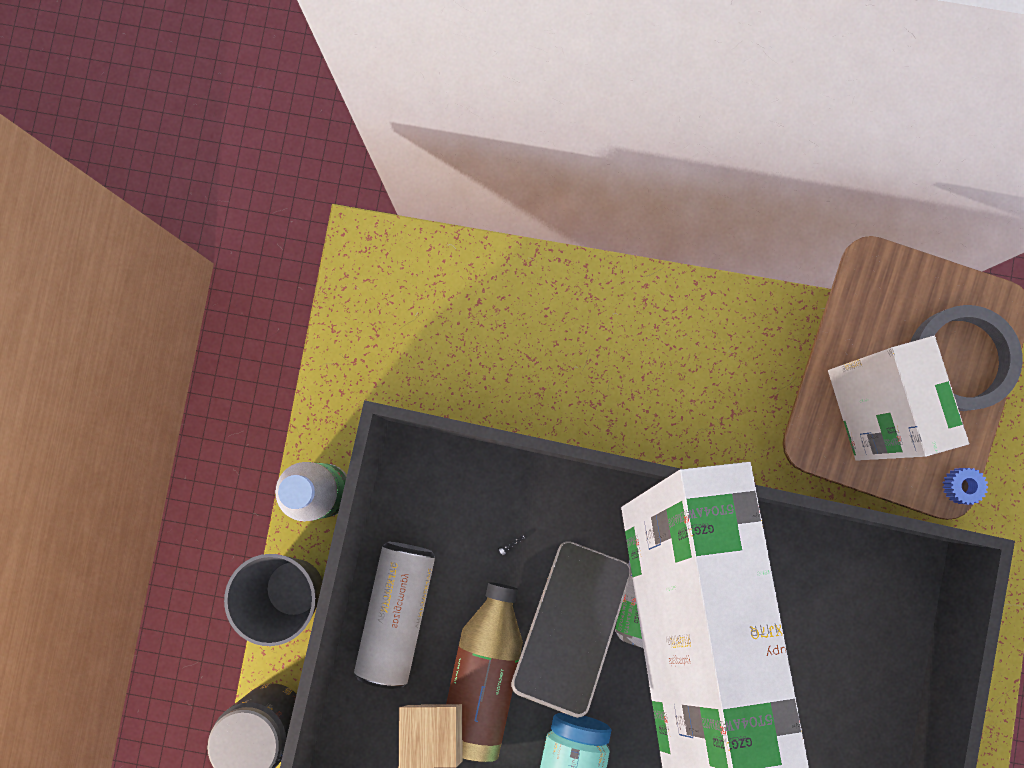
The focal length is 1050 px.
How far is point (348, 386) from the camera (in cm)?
107.8
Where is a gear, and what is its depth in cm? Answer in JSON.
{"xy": [973, 485], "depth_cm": 98.0}
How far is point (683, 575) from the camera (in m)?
0.815
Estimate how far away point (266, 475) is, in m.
1.679
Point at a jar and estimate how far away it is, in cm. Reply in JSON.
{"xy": [253, 729], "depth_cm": 93.4}
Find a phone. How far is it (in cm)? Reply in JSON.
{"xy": [572, 629], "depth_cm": 94.3}
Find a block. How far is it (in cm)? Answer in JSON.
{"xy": [430, 736], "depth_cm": 93.5}
